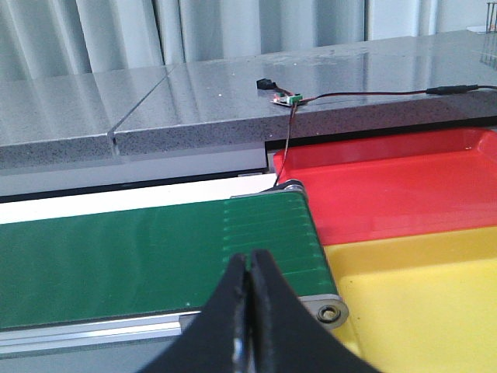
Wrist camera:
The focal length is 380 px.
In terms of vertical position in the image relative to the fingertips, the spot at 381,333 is further down.
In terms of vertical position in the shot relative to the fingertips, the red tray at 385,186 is further up.
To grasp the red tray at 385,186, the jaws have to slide right.
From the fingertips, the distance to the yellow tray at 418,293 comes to 0.28 metres.
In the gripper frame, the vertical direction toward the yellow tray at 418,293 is down.
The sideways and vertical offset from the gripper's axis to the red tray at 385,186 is 0.18 metres to the right and 0.12 metres down.
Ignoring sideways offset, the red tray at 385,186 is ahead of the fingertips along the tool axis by 0.39 metres.
